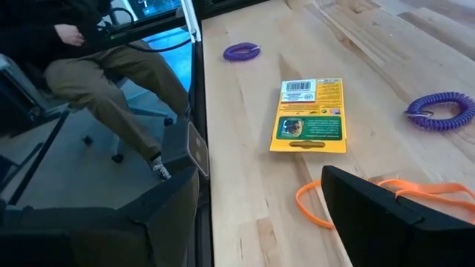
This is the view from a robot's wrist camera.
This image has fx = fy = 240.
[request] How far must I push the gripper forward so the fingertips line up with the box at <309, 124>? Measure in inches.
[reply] Approximately 5.4 inches
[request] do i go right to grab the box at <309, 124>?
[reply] Yes
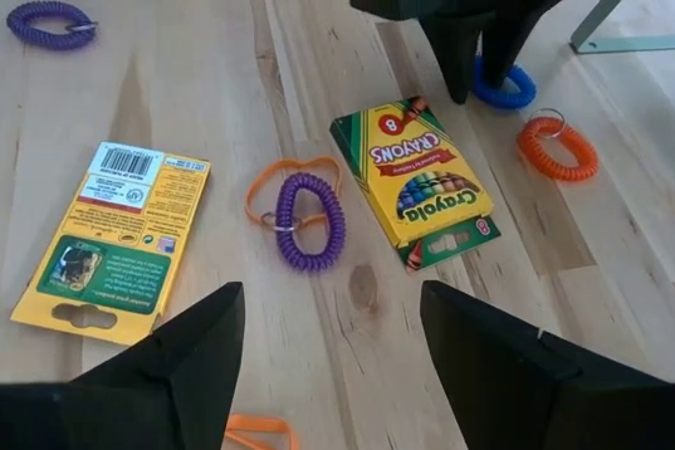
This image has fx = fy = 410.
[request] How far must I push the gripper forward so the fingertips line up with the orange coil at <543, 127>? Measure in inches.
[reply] Approximately 8.0 inches
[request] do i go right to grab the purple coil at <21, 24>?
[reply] No
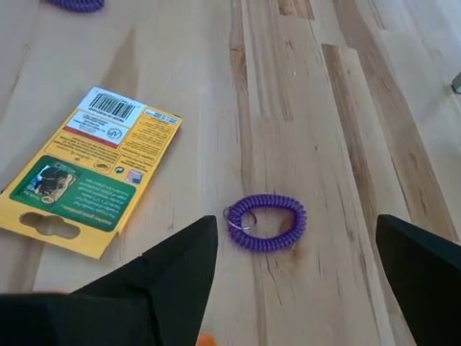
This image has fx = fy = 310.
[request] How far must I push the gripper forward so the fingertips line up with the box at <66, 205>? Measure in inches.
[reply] Approximately 2.8 inches
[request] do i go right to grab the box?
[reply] No
